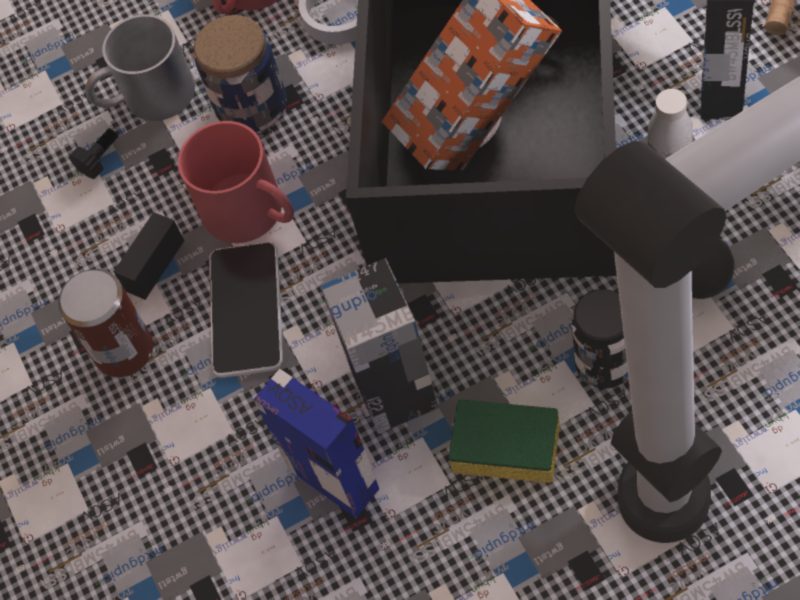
i need the depth for the phone at pixel [245, 310]
[A] 8.3 feet
[B] 2.2 feet
[C] 3.4 feet
[D] 5.3 feet
[D]
Determine whether the jar at pixel [599, 339] is positioned at a distance of less than 2.6 feet from the camera.
[A] No
[B] Yes
[A]
In this image, is point [266, 99] over 3 feet away from the camera?
[A] No
[B] Yes
[B]
